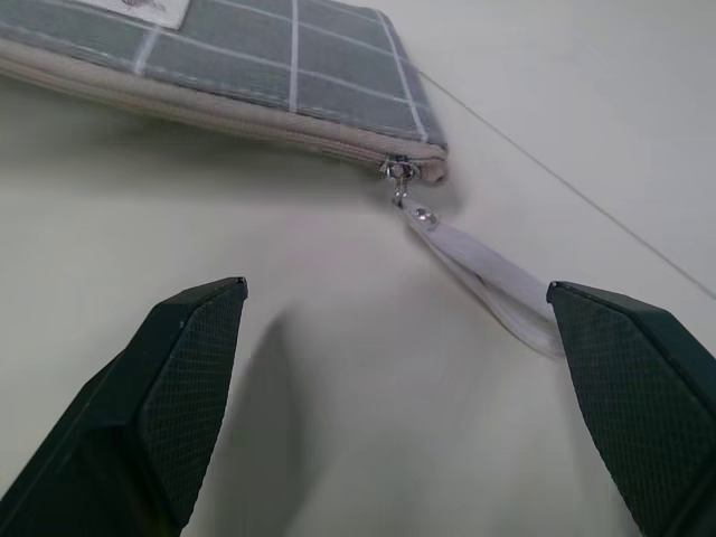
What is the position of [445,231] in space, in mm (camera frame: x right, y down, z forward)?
(29, -11, 136)

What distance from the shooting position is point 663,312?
0.243ft

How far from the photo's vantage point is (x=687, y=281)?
0.529ft

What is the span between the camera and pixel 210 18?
14.2 centimetres

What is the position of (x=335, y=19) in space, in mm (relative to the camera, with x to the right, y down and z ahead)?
(-7, -103, 182)

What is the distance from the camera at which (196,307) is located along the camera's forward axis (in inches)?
2.96

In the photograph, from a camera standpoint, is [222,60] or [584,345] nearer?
[584,345]

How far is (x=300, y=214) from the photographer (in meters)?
0.136

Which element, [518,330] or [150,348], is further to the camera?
[518,330]

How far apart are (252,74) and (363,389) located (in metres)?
0.095

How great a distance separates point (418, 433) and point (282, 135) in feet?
0.296

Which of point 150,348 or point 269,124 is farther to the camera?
point 269,124

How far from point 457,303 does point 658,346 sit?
0.212 feet

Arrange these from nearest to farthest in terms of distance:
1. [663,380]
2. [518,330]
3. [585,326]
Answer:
[663,380] → [585,326] → [518,330]

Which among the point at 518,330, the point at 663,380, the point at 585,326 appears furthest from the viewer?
the point at 518,330

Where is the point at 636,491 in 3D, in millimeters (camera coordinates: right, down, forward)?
(45, 35, 69)

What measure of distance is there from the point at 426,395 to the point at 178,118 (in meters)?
0.100

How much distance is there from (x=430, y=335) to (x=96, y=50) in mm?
115

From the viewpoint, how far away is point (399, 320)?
0.121m

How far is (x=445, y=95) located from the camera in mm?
206

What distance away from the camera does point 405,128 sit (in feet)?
0.461

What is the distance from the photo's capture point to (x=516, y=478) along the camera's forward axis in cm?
9.9

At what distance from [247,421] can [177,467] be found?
3.2 cm
